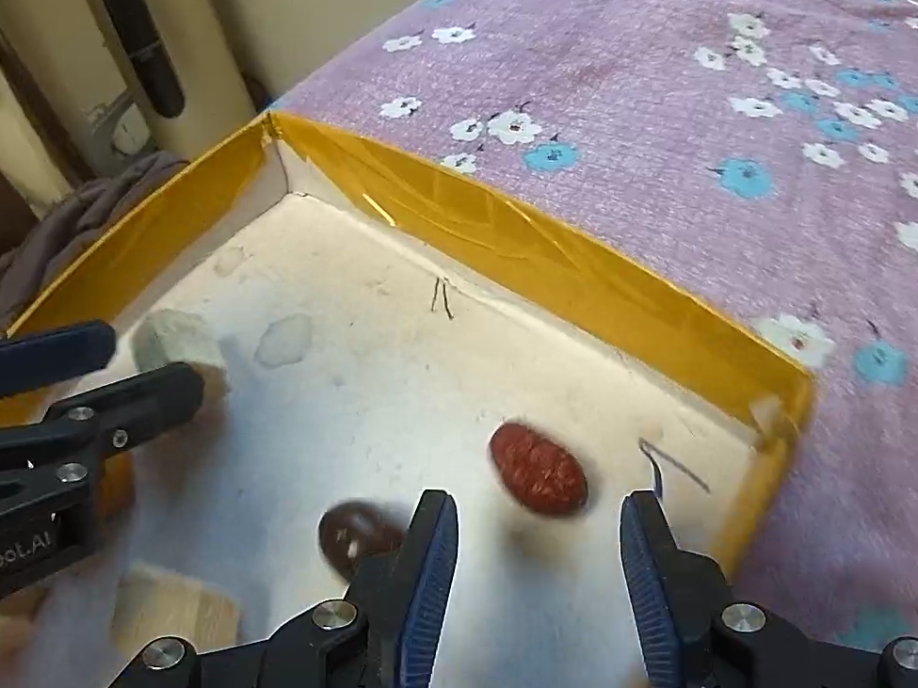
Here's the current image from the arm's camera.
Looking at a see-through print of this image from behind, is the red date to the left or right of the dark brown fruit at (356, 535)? left
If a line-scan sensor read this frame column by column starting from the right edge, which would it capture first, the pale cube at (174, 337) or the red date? the red date
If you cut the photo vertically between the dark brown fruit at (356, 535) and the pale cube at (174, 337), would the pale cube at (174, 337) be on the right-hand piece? no
